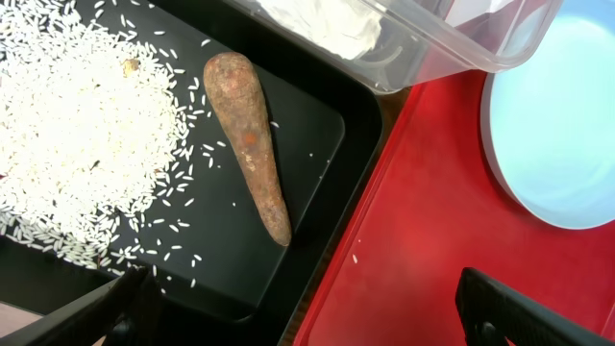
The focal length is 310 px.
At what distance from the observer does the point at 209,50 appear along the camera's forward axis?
0.20 m

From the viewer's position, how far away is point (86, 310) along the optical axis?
6.7 cm

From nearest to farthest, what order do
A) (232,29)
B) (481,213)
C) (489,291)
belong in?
1. (489,291)
2. (232,29)
3. (481,213)

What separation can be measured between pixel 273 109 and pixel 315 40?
5.2 cm

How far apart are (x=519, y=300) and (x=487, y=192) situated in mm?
209

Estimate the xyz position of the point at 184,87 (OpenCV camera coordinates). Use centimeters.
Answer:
(-7.8, -5.4, 19.7)

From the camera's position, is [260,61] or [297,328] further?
[297,328]

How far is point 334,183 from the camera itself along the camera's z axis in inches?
8.13

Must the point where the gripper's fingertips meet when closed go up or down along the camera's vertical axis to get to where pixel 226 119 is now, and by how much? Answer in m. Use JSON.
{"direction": "up", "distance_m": 0.065}

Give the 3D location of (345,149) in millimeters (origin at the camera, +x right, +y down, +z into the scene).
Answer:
(26, -17, 215)

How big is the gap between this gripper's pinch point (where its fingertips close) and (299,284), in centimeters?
10.3

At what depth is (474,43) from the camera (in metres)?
0.12

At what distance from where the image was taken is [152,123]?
19.3 cm

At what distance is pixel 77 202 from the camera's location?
0.19 meters

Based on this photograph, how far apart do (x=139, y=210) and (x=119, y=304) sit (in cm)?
13.3

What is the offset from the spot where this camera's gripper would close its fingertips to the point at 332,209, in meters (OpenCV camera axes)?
(0.017, -0.012, 0.101)

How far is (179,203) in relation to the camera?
0.20 meters

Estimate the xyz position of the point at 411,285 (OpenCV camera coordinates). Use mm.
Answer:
(81, 88, 243)

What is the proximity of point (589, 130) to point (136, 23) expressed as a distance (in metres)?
0.36

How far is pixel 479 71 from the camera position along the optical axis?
0.806 ft

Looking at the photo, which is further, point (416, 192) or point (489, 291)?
point (416, 192)

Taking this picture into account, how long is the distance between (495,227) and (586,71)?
15.8 centimetres

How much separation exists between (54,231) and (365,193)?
201 millimetres

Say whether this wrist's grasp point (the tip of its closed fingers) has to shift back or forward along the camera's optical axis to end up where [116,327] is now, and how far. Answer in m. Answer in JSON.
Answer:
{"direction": "back", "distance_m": 0.017}

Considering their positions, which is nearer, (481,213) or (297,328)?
(297,328)

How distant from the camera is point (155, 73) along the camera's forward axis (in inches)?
7.58

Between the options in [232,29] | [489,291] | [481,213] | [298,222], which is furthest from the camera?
[481,213]
